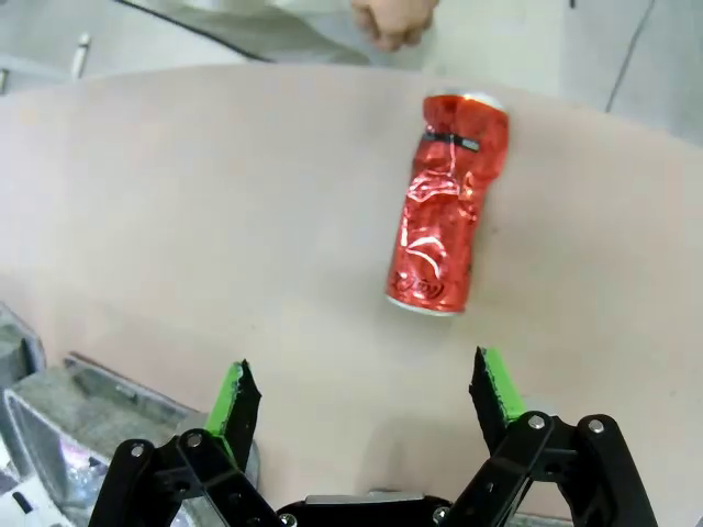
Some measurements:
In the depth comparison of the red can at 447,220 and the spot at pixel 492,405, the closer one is the spot at pixel 492,405.
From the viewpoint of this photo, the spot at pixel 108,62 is 53 inches away.
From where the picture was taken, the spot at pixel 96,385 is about 14 inches away.
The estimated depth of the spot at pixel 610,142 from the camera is 8 inches.
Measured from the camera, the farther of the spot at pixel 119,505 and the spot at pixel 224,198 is the spot at pixel 224,198.
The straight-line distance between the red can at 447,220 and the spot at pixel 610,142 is 5 inches.
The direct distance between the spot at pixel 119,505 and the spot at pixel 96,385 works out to 14 inches.
